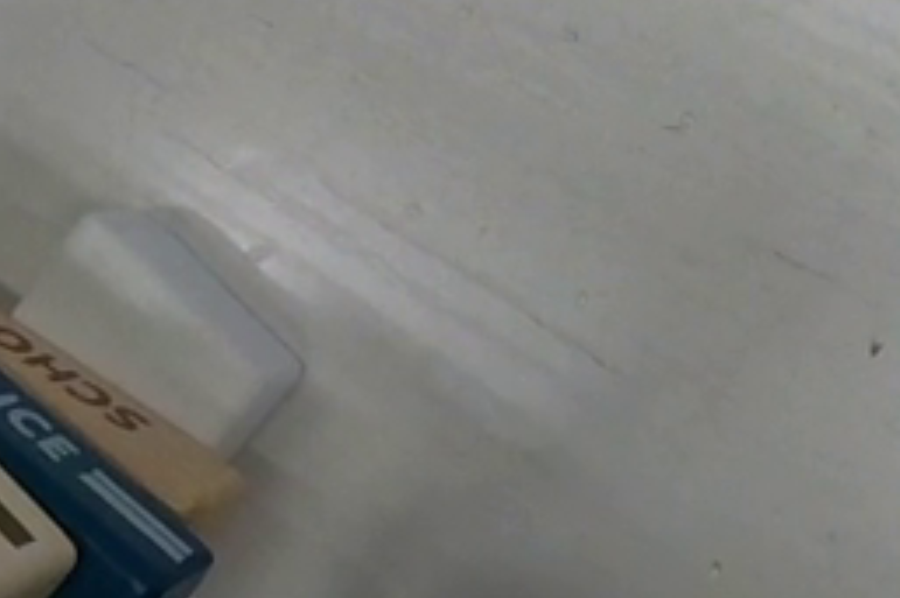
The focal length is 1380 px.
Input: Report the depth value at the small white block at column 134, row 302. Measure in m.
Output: ~0.160 metres
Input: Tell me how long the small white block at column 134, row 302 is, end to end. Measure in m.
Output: ~0.031 metres
